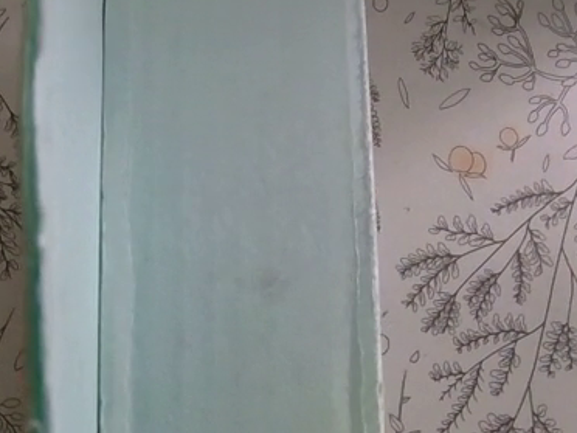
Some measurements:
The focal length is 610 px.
the box at 233,245 distance from viewpoint:
6.7 cm
greater camera distance (point 295,339, point 490,393):
point 490,393
line length point 261,135 to point 490,393:
15.8 cm
distance from point 560,247 to the box at 233,245:
17.8 cm
estimated 3D distance, point 494,28 to point 295,339:
19.4 cm
point 360,185 or point 494,28 farther away:
point 494,28
